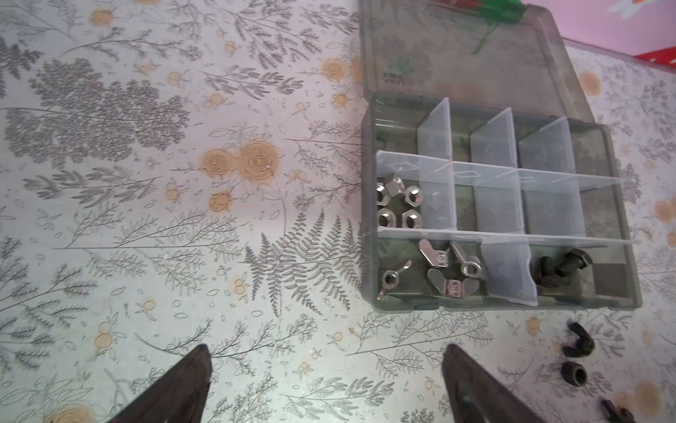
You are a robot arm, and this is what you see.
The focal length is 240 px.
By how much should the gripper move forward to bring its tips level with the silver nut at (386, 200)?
The silver nut at (386, 200): 18 cm.
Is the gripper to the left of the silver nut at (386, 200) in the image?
Yep.
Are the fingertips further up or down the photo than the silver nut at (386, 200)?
In the photo, the fingertips appear further down.
